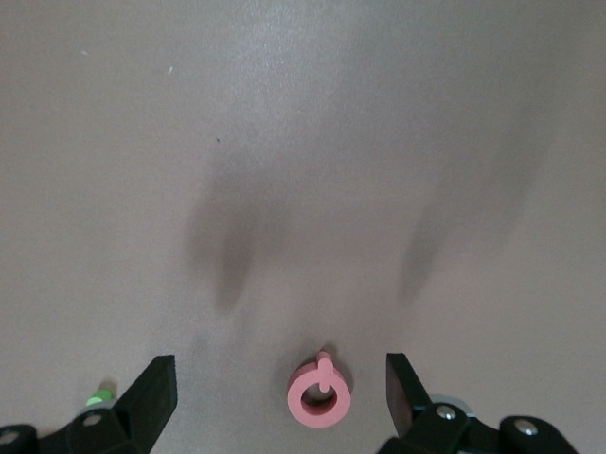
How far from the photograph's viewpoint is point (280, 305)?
186 millimetres

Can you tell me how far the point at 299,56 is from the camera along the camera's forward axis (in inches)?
6.66

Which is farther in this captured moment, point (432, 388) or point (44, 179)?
point (432, 388)

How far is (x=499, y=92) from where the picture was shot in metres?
0.17

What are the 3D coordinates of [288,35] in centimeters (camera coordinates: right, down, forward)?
(-0.8, -8.9, 16.8)

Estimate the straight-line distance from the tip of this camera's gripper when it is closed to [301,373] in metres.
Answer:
0.03

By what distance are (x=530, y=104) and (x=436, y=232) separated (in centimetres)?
7.6

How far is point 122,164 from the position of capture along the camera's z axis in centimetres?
17.3

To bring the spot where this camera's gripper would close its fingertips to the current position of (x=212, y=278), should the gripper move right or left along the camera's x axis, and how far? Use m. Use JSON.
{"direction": "left", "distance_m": 0.035}

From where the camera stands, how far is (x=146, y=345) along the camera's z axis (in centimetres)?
18.6

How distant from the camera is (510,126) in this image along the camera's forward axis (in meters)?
0.18

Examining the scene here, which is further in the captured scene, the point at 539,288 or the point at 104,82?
the point at 539,288

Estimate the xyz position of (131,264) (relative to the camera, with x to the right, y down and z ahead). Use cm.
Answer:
(-8.6, 1.8, 18.0)

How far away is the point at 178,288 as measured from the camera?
0.18 metres

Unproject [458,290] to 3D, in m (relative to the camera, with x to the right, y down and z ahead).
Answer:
(0.079, 0.032, 0.188)

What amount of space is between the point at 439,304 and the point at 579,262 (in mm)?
76

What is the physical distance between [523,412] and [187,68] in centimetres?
24.9

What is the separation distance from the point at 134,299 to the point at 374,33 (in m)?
0.17

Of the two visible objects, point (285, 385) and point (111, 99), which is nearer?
point (111, 99)

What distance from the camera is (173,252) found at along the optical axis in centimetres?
18.0

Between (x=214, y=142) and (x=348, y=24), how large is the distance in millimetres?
83

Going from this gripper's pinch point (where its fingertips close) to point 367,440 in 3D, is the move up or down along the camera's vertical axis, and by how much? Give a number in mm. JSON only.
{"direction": "down", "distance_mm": 56}

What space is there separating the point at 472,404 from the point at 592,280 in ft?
0.30

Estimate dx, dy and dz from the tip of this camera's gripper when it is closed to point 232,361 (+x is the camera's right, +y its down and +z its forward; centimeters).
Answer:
(-2.7, 0.9, 2.5)

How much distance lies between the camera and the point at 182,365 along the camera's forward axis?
0.618 ft
